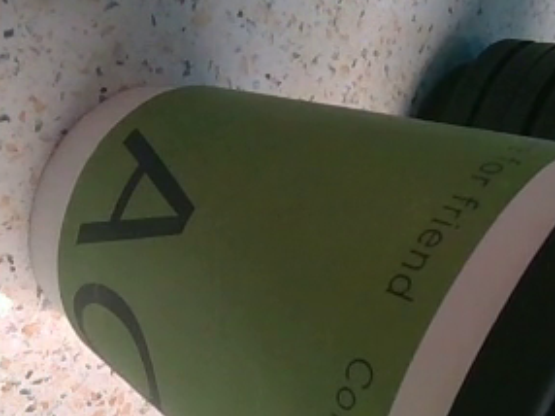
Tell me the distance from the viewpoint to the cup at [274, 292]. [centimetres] 10.7
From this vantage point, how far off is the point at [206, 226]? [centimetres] 12.0
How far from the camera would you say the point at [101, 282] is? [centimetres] 13.7
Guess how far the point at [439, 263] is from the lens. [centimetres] 9.5
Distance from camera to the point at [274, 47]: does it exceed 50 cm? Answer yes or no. No.
